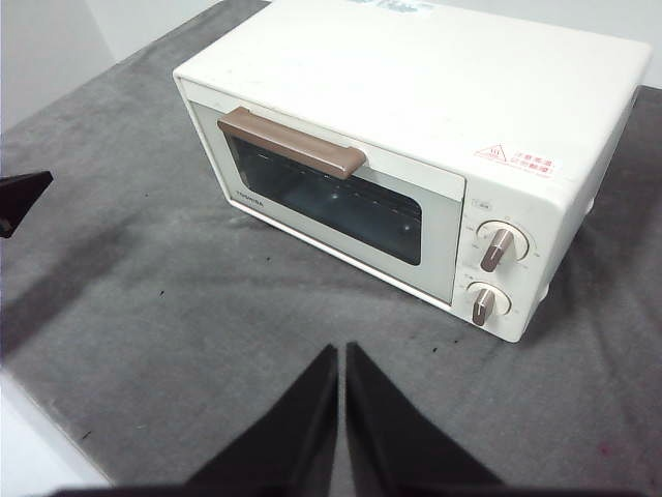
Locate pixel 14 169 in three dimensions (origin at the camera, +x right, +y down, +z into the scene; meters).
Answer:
(-0.490, -0.118, 0.707)

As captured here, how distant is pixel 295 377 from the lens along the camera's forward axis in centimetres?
44.7

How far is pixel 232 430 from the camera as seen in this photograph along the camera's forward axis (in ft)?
1.38

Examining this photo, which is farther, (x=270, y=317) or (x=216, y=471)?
(x=270, y=317)

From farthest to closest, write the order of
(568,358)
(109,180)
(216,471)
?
(109,180) > (568,358) > (216,471)

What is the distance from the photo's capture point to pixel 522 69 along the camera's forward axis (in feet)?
1.22

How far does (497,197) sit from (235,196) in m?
0.34

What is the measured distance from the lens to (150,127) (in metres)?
0.74

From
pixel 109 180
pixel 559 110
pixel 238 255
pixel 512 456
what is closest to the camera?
pixel 559 110

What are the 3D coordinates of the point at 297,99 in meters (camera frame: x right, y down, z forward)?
(-0.034, -0.120, 0.382)

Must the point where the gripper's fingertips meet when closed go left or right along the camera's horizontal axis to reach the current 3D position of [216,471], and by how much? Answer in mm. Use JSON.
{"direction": "left", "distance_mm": 19}

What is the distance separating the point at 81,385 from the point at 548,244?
0.45m

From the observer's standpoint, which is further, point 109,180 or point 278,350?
point 109,180

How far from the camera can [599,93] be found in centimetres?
34.1

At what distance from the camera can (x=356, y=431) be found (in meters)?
0.10

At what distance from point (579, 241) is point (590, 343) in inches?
4.87

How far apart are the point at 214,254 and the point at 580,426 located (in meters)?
0.41

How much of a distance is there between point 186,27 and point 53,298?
0.66 metres

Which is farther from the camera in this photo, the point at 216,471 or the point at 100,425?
the point at 100,425

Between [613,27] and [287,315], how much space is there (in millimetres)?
591

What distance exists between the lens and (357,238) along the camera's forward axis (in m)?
0.46

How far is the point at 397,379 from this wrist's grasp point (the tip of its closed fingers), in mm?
330

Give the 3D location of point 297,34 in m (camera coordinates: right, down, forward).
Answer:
(-0.040, -0.203, 0.448)

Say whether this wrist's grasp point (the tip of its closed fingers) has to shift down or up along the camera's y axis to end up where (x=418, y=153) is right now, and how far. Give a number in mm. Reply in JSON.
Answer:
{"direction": "up", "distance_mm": 95}

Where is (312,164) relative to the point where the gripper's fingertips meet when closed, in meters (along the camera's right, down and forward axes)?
(-0.022, -0.095, 0.241)

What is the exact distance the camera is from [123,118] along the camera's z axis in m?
0.76

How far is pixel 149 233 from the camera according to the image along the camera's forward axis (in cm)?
59.2
